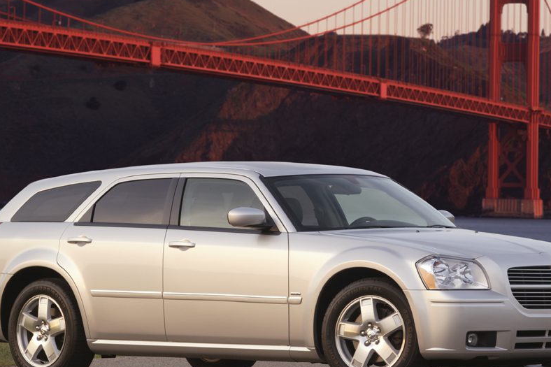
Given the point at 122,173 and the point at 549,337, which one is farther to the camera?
the point at 122,173

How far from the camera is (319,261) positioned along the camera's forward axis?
1435cm

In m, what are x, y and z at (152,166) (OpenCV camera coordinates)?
(-0.96, -0.14, 16.80)

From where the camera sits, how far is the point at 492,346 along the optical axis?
44.9 feet

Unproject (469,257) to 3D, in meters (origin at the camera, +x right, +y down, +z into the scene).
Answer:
(1.25, 0.48, 13.78)

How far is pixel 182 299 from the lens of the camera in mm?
15245

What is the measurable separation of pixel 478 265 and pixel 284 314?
1.54 meters

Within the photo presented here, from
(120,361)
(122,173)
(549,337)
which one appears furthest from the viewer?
(120,361)

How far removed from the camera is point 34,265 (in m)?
16.5

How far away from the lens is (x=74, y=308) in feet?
52.6

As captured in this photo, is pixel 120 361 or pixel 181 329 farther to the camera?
pixel 120 361

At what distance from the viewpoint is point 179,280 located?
15271 mm

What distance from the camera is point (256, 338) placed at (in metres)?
14.8

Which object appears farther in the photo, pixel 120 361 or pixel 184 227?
pixel 120 361

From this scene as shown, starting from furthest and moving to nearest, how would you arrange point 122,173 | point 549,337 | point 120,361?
point 120,361 > point 122,173 > point 549,337

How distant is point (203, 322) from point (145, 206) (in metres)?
1.30

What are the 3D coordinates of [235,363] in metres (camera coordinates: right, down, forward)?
(-0.31, 1.43, 17.09)

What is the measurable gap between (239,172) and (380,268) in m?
1.95

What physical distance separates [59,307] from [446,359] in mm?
3693

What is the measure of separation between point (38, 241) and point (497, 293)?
4.36m

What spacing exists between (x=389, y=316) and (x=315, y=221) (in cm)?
138

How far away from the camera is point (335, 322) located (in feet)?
46.4

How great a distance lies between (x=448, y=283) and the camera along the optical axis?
1369 cm
